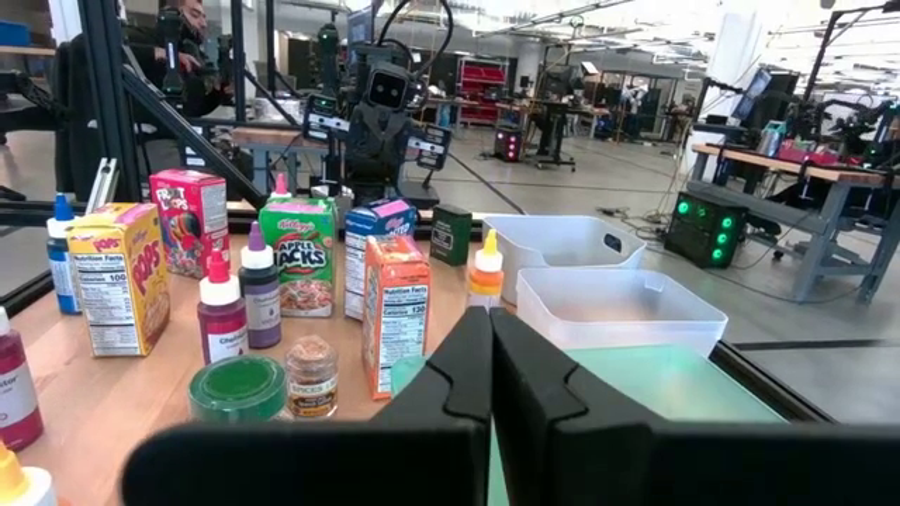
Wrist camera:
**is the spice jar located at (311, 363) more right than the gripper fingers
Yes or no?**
No.

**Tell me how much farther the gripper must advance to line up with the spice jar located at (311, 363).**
Around 187 millimeters forward.

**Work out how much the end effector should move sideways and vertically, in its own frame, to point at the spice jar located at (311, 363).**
The gripper should go 111 millimeters left and 139 millimeters down.

